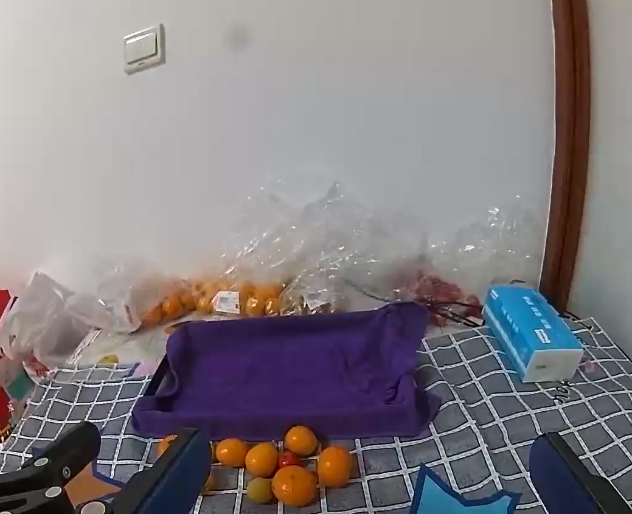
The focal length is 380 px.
* **viewer distance to the point at (628, 202) (mm):** 457
* **spatial distance the point at (475, 170) to the point at (360, 291) (mm):** 321
* **the point at (435, 508) depth (mm):** 267
* **estimated depth of the point at (135, 166) (mm):** 673
* **the point at (360, 291) camera range (mm):** 597
* **viewer distance to the point at (194, 180) (mm):** 681
* **the point at (475, 170) distance from viewpoint (mm):** 651
